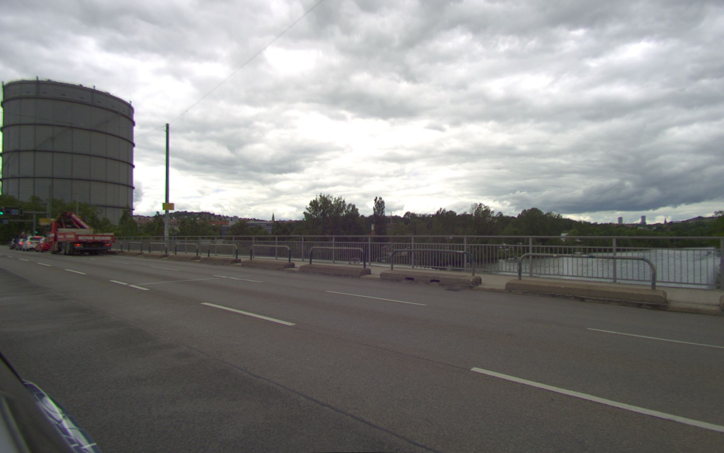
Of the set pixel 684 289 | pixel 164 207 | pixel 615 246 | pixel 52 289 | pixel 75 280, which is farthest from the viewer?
pixel 164 207

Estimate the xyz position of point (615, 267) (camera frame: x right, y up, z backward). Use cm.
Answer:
(738, -118, -1069)

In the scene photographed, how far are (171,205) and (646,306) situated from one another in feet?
109

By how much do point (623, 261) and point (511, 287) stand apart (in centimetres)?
364

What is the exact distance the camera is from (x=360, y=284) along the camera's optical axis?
1112cm

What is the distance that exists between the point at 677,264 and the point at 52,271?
67.0ft

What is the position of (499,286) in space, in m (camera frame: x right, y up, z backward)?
(3.83, -1.59, -10.07)

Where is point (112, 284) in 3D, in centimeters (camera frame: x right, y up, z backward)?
(-684, -161, -1053)

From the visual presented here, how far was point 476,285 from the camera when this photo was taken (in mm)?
10332

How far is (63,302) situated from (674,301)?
42.0 ft

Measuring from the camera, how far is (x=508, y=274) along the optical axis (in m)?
12.5

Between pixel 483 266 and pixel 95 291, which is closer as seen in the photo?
pixel 95 291

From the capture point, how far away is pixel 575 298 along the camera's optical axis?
869 cm

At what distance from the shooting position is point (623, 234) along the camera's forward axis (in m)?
10.6

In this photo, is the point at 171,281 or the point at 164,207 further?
the point at 164,207

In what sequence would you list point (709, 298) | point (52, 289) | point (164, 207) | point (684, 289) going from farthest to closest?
point (164, 207) → point (52, 289) → point (684, 289) → point (709, 298)

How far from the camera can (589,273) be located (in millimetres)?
11176

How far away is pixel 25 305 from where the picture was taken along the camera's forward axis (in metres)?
7.72

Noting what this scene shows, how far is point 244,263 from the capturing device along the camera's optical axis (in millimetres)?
17938

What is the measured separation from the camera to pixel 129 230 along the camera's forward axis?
213ft

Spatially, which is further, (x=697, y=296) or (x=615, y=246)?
(x=615, y=246)

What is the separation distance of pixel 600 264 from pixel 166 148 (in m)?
32.9

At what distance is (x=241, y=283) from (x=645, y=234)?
37.6ft
